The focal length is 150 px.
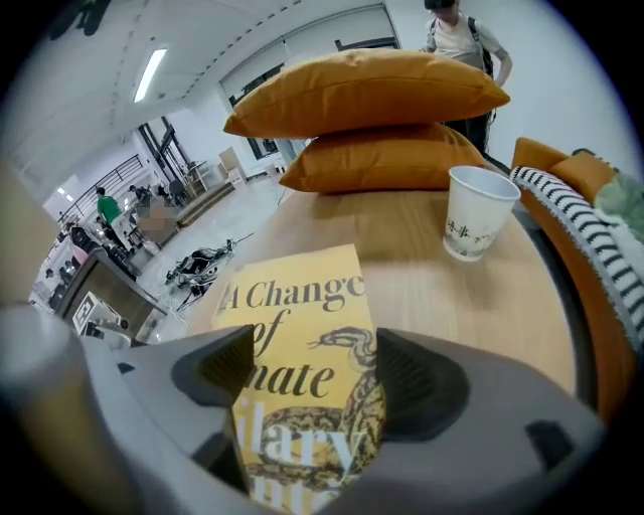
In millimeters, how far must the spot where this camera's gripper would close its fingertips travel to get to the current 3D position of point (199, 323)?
189

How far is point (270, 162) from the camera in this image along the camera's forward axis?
2.910 meters

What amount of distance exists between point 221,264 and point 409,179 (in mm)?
1147

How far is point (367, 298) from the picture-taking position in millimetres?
145

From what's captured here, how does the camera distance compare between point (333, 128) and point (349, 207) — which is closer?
point (333, 128)

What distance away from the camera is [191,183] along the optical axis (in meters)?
3.478

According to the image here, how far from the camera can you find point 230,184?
339.0 cm

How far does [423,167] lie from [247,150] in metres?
4.088

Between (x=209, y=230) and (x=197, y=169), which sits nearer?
(x=209, y=230)

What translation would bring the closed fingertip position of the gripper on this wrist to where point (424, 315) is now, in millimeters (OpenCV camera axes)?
(107, -1, 11)

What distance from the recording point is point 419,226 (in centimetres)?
19.1

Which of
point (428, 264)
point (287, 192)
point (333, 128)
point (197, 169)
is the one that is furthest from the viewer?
point (197, 169)

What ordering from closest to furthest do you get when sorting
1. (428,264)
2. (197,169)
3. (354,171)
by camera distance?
(428,264) < (354,171) < (197,169)

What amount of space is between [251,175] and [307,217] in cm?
406.6

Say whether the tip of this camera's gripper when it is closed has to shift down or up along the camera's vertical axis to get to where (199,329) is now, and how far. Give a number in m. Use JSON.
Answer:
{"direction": "down", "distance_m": 0.050}

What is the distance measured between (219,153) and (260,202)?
2867 mm

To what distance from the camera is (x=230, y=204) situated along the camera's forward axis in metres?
2.393

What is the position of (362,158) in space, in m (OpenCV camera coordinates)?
(0.083, -0.173, 0.228)

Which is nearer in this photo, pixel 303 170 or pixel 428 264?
pixel 428 264

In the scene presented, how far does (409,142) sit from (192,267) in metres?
1.473

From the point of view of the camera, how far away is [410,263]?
15.9 cm

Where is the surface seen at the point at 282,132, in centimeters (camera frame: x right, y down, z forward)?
(-5.2, -20.2, 20.0)

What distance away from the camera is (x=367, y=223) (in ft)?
0.743

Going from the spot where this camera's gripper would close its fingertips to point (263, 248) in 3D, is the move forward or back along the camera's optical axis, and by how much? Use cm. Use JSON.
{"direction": "forward", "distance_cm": 15.7}

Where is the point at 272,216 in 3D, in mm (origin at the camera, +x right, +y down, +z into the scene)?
(-100, -99, 345)

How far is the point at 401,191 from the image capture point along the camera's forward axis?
0.261 meters

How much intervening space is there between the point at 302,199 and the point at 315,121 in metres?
0.191
